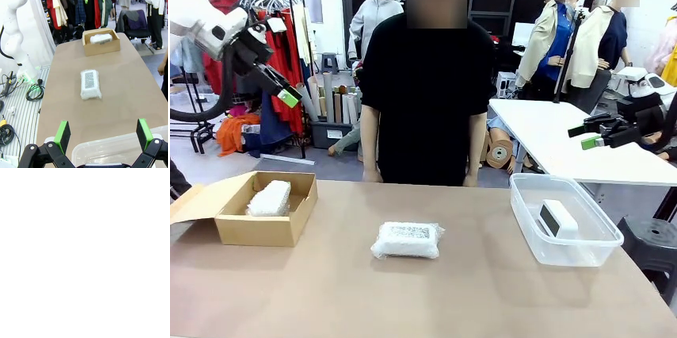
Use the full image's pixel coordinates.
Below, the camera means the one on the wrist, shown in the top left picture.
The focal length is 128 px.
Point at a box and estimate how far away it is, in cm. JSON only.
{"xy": [101, 48], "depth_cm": 81.5}
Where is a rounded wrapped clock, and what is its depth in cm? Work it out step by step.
Position in the image: (101, 38)
Edges: (89, 39), (112, 38)
Span in the image = √((112 - 89)² + (39 - 38)²) = 23 px
True span ≈ 15.6 cm
Distance = focal length × true span / span in the image = 128 × 15.6 / 23 = 86.8 cm
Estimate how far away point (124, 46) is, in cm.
87.1
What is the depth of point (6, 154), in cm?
52.4
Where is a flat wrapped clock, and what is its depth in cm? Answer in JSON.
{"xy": [90, 84], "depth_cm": 57.6}
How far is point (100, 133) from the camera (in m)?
0.467
